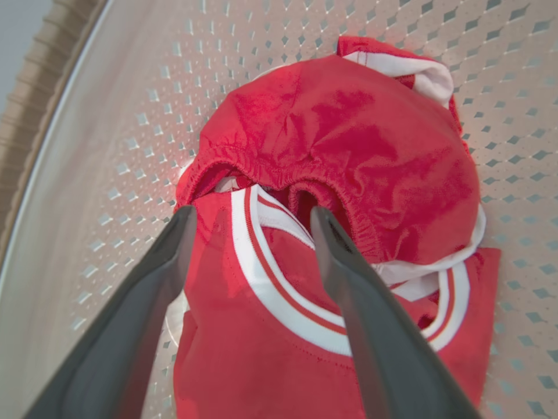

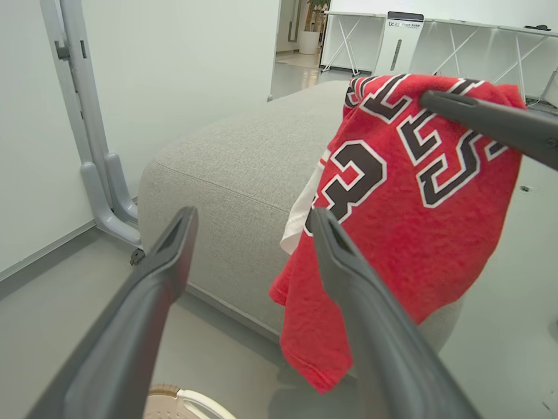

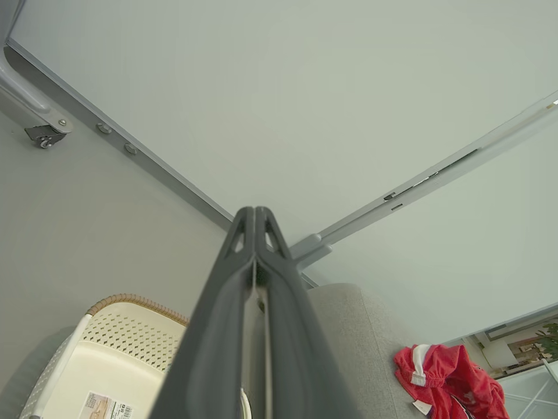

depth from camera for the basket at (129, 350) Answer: Approx. 44.7 centimeters
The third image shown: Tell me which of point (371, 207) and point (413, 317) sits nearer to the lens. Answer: Point (371, 207)
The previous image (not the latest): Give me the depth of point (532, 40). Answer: Approx. 260.5 centimeters
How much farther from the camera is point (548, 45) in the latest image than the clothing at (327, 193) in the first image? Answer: 46.2 centimeters
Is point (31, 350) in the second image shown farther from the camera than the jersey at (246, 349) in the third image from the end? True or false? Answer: True
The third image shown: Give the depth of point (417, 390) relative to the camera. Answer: Approx. 53.5 centimeters
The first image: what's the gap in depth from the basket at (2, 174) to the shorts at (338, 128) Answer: Approx. 7.8 centimeters
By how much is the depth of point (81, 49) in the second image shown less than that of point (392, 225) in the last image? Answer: 39.8 centimeters
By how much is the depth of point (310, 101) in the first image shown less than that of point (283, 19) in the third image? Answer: 39.5 centimeters
